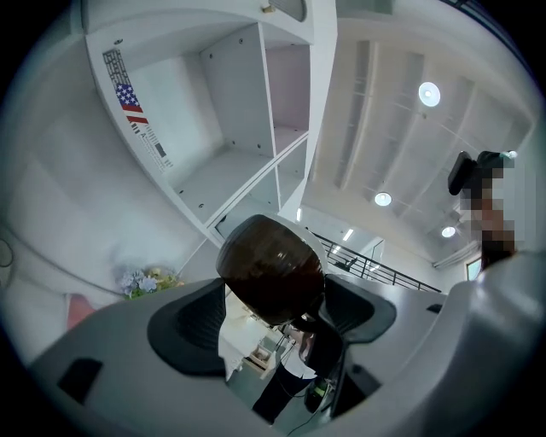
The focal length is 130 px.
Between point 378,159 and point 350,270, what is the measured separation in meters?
4.220

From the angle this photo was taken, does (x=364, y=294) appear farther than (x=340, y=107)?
No

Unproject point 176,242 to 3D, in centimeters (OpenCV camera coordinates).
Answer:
(-42.0, 11.5, 46.6)

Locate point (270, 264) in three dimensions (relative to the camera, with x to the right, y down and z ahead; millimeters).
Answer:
(-3, 38, 99)

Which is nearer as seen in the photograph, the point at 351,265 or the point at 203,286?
the point at 203,286

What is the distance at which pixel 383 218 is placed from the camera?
4824 millimetres

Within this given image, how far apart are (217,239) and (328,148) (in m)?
5.612

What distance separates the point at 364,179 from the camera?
4.563 meters

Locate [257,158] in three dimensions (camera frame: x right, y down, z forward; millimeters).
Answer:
(-61, -205, 431)

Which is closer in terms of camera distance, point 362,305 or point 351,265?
point 362,305

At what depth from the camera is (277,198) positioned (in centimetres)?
59.3

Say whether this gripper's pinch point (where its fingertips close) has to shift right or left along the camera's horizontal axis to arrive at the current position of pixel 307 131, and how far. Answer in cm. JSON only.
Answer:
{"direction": "right", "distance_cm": 15.7}

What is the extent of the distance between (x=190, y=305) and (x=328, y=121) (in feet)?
18.200

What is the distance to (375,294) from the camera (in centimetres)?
6.2

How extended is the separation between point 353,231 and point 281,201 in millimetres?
6141

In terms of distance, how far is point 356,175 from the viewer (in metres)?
4.686

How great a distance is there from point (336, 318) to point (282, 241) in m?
0.084

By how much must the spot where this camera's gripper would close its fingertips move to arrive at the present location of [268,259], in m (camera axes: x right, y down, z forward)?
(-0.013, -0.018, -0.011)

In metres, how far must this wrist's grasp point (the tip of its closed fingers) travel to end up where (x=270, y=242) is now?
0.034

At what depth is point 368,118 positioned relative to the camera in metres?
3.031

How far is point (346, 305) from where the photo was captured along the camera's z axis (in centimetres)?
7.6

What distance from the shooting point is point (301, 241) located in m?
0.107

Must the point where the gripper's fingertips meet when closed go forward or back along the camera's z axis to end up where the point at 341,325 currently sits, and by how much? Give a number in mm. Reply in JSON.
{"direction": "back", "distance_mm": 29}

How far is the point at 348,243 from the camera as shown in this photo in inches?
235.20

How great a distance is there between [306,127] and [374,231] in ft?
20.480

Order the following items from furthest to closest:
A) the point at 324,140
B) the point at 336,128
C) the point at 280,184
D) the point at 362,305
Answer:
the point at 324,140, the point at 336,128, the point at 280,184, the point at 362,305

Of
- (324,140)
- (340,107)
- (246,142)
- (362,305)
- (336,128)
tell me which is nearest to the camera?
(362,305)
